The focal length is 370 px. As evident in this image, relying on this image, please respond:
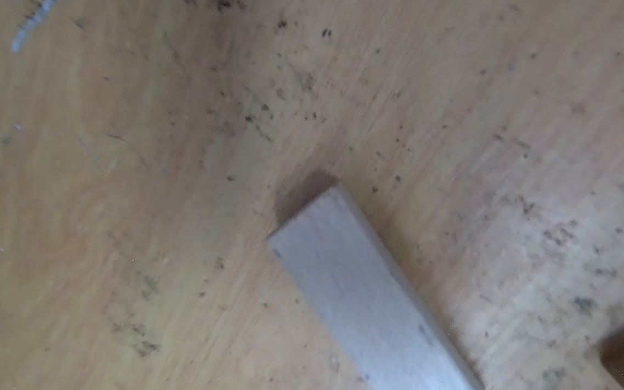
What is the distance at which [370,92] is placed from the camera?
11.7 centimetres

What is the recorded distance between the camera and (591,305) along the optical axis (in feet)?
0.367

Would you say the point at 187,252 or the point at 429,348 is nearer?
the point at 429,348

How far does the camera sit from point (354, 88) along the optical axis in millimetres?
118

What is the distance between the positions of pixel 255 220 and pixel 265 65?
0.158 ft

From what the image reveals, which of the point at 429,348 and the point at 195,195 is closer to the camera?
the point at 429,348

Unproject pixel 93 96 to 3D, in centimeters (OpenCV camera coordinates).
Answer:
(-7.9, -3.3, 13.7)

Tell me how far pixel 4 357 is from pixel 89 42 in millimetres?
145

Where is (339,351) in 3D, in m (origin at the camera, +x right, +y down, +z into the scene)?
(0.010, 0.055, 0.132)

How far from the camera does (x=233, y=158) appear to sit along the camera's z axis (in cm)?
13.0

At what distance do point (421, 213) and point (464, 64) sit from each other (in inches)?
1.67

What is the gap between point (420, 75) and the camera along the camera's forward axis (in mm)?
113

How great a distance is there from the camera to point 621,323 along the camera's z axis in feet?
0.363

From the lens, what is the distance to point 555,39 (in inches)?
4.14

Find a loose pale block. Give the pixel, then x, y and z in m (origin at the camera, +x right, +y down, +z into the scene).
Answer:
(372, 319), at (0.019, 0.037, 0.114)

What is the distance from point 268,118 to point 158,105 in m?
0.040

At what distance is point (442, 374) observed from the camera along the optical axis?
11.2 centimetres
